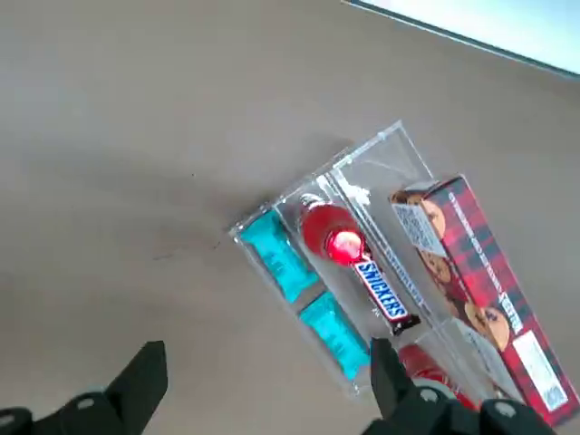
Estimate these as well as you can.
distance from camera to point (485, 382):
15.8 inches.
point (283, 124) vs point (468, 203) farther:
Point (283, 124).
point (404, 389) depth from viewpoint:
4.0 inches.
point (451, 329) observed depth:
16.5 inches.
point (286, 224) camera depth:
19.3 inches.
